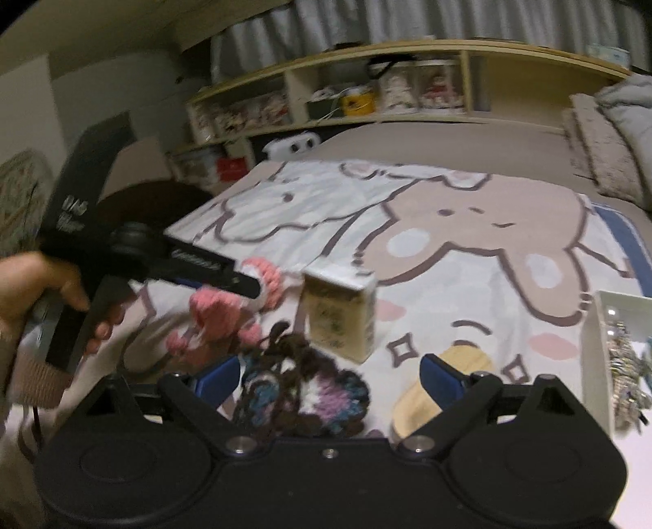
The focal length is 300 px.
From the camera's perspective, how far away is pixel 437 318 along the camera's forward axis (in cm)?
26.4

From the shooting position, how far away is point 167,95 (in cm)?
190.9

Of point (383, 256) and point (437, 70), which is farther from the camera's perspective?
point (437, 70)

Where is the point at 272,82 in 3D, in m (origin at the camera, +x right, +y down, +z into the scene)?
(-0.308, -0.998, 1.256)

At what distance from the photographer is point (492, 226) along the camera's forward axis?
14.34 inches

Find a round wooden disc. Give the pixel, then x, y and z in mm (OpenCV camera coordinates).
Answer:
[417,408], at (55, 83, 181)

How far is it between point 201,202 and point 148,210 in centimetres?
23.0

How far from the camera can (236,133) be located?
1.386m

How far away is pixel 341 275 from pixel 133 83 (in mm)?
2647

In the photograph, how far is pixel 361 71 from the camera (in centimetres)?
111.4

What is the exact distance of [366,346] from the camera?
231 mm

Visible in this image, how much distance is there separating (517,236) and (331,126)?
1028 millimetres

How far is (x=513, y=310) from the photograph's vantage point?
0.819ft

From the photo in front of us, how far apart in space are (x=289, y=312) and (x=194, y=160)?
5.676 ft

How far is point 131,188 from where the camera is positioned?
1.074 m

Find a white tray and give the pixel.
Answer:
[590, 358]

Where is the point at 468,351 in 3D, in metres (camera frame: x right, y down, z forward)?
(0.102, 0.052, 0.209)

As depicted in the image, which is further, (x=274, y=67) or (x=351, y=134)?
(x=274, y=67)

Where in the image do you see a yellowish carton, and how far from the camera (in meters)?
(340, 311), 0.220 meters
